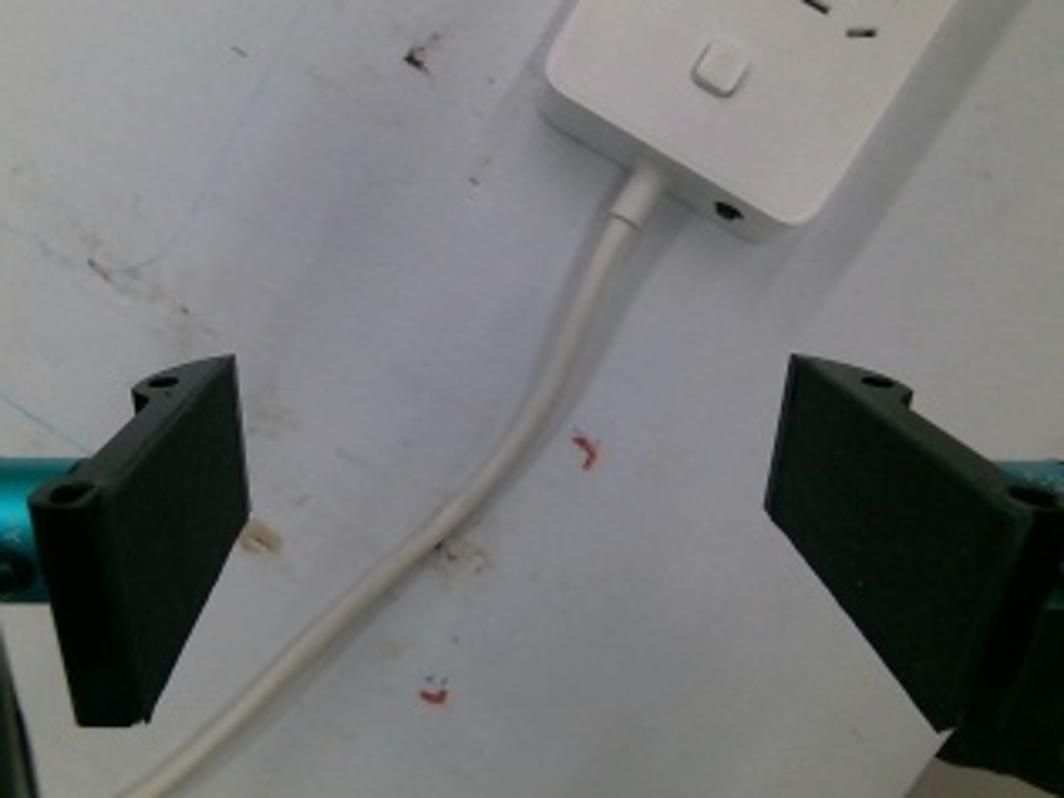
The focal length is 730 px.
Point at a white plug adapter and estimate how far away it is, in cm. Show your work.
Position in the image: (718, 82)
Endpoints: (543, 114), (883, 114)
Size in pixels = 883 - 543 = 340 px
Actual size ~ 9.2 cm
Distance = focal length * actual size / size in pixels = 730 * 9.2 / 340 = 19.8 cm
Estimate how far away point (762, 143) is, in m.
0.197
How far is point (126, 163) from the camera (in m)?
0.243
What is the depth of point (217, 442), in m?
0.101
